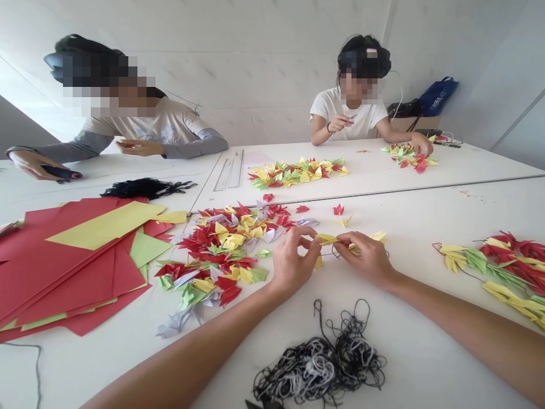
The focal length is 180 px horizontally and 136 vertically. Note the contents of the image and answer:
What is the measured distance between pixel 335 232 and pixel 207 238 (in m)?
0.279

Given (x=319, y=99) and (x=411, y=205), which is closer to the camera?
(x=411, y=205)

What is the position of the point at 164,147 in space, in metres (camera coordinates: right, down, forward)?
(-0.379, -0.279, 0.799)

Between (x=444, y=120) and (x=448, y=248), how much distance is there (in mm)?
1996

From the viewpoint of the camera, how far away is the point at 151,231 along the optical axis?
0.516m

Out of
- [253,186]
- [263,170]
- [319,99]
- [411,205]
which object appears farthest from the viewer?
[319,99]

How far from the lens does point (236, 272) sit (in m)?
0.347

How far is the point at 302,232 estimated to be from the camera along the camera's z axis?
0.266m

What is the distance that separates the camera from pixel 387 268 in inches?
10.04

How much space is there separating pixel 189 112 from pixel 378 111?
903 millimetres

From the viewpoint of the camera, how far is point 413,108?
1397 mm

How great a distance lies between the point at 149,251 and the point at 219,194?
0.243 metres

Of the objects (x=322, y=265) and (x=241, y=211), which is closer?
(x=322, y=265)

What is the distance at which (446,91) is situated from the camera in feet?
3.809

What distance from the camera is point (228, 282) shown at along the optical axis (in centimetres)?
34.4

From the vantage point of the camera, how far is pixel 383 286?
9.70 inches

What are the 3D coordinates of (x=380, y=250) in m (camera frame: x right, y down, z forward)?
(0.173, 0.099, 0.255)

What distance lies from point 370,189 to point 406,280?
0.356m

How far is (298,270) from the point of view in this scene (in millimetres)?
267

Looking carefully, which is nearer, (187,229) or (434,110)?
(187,229)

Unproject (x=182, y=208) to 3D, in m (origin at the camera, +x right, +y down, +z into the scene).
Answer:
(-0.231, 0.015, 0.570)

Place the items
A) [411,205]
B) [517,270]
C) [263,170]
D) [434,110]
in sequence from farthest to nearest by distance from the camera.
1. [434,110]
2. [263,170]
3. [411,205]
4. [517,270]

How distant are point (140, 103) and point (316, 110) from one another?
0.700 m
